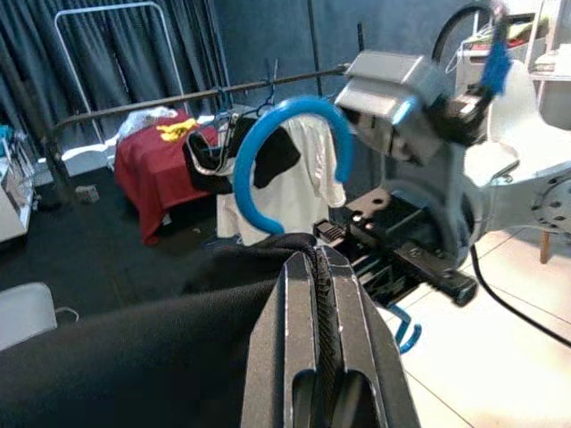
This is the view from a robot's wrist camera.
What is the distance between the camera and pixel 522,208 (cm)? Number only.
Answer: 27.6
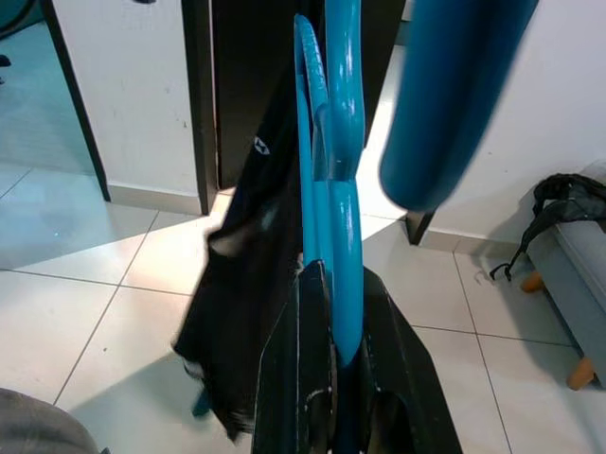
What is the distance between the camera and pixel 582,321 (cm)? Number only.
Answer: 98.0
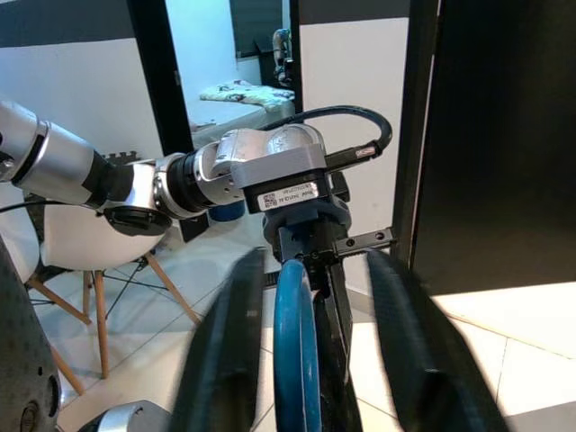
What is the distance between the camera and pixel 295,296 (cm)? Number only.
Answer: 10.3
